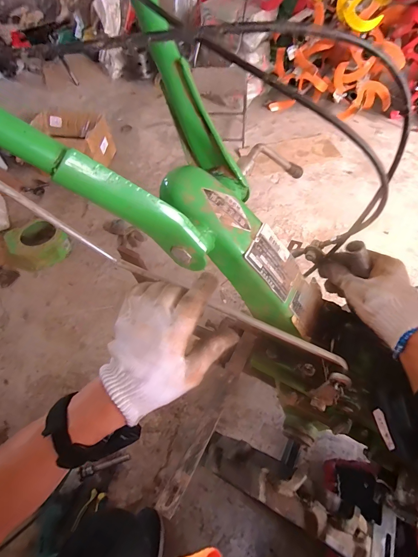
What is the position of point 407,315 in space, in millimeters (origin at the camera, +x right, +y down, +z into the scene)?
(225, 42, 344)

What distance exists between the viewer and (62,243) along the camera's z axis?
1094 millimetres

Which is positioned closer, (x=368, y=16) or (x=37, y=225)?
(x=37, y=225)

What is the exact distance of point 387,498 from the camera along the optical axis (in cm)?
46.7

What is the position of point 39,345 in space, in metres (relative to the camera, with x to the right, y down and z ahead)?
(-0.546, 0.215, 0.967)

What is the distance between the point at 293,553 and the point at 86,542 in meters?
0.564

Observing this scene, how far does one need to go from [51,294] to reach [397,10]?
1.912 metres

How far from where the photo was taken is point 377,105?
5.597ft

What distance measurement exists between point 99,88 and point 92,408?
1.915 m

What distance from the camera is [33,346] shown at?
0.967 meters

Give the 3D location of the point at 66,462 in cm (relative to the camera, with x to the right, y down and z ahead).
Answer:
(-15.5, 20.0, 32.8)

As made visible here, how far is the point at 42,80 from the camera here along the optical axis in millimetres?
1714

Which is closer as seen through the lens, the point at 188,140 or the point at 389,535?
the point at 188,140

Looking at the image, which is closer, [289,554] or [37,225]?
[289,554]

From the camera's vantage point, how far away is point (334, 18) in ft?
4.916

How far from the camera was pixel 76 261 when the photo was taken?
3.640 feet

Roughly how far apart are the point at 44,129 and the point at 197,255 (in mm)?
1317

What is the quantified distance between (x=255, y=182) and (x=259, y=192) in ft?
0.198

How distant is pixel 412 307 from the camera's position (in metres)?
0.347

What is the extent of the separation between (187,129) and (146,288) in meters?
0.190

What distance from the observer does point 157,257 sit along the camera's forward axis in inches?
45.93

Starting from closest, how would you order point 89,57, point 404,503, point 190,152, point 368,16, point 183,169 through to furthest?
1. point 183,169
2. point 190,152
3. point 404,503
4. point 368,16
5. point 89,57

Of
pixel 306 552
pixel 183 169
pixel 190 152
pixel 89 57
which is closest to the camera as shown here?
pixel 183 169
